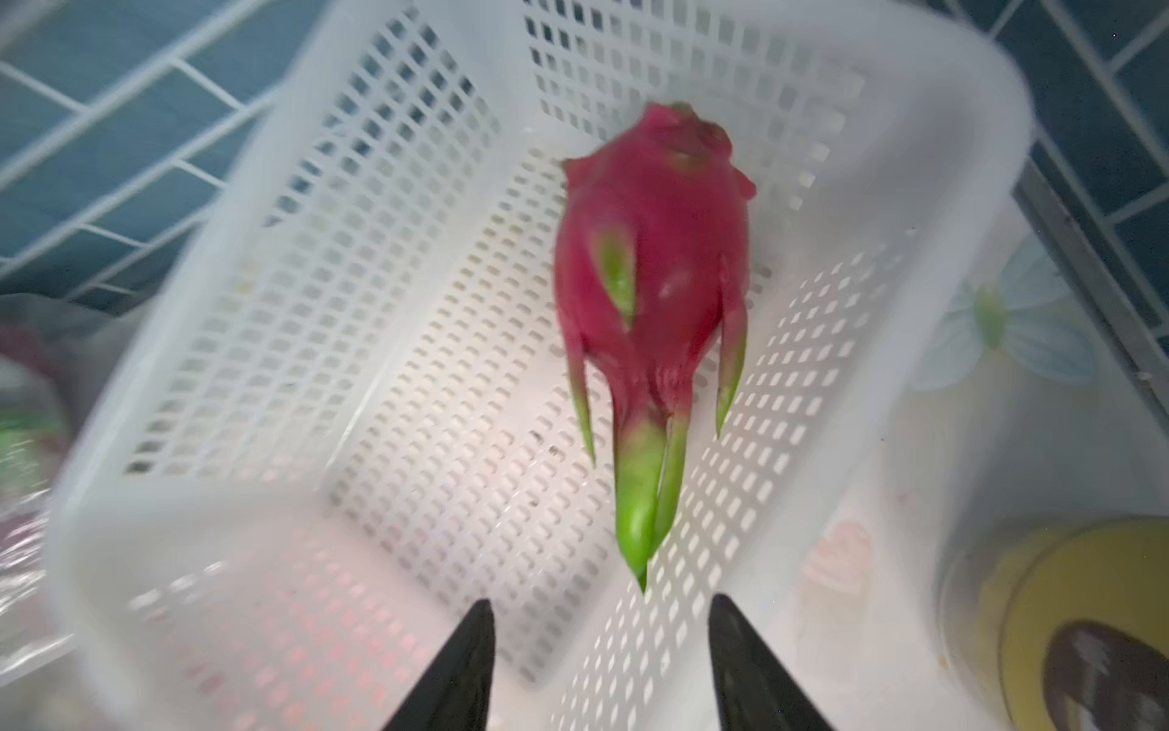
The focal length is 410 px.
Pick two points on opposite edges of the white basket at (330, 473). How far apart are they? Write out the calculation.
True size: about 26.5 cm
Edges: (222, 200), (822, 524)
Apparent size = sqrt((822 - 222)^2 + (524 - 200)^2) = 682 px
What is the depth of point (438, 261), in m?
0.266
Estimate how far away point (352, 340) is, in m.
0.249
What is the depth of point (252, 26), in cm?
23.3
